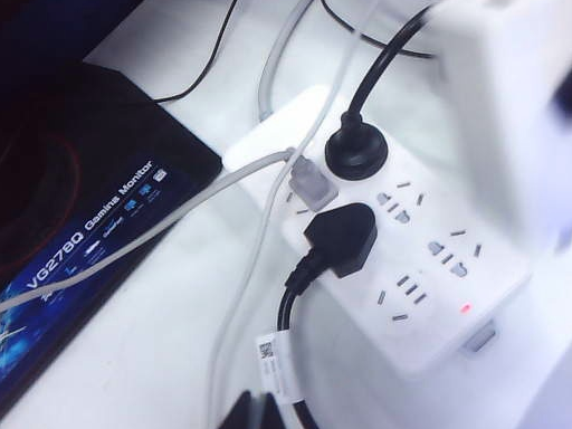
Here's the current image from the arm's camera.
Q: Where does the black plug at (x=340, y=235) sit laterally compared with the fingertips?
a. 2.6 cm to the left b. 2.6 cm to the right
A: b.
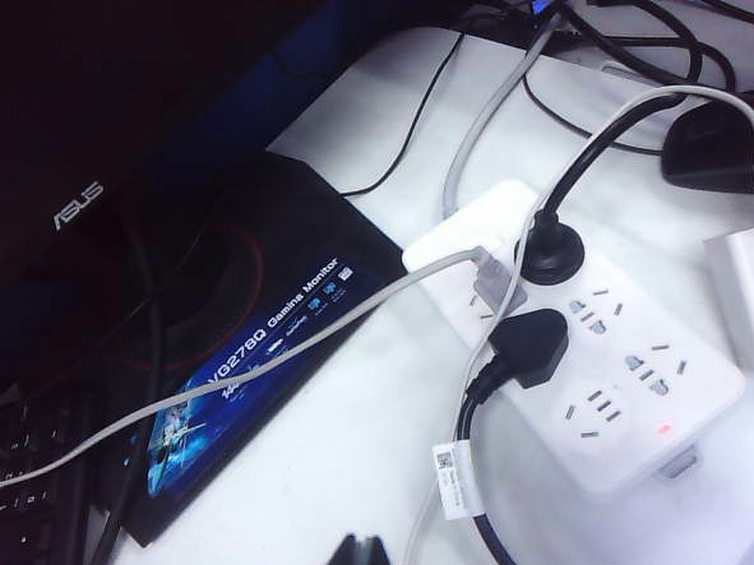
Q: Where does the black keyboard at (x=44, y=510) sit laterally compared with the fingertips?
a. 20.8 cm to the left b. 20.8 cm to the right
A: a.
